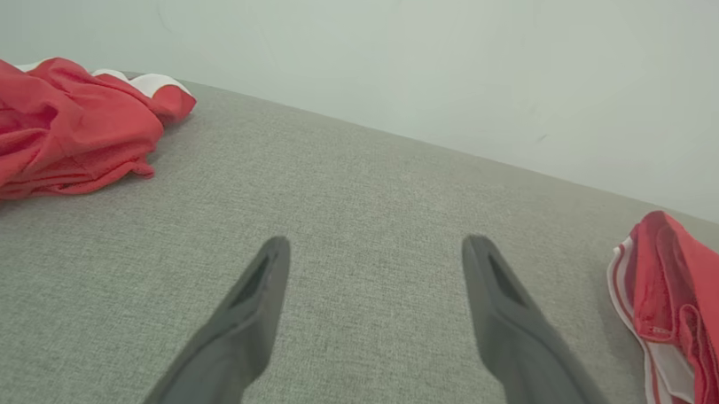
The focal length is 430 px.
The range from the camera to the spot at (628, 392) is 22.3 centimeters.
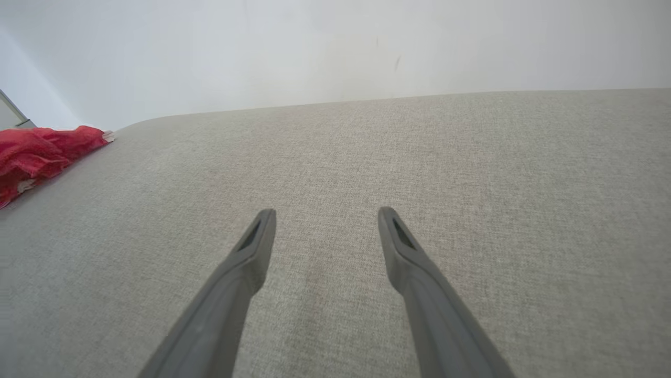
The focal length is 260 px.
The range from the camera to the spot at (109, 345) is 13.9 centimeters.
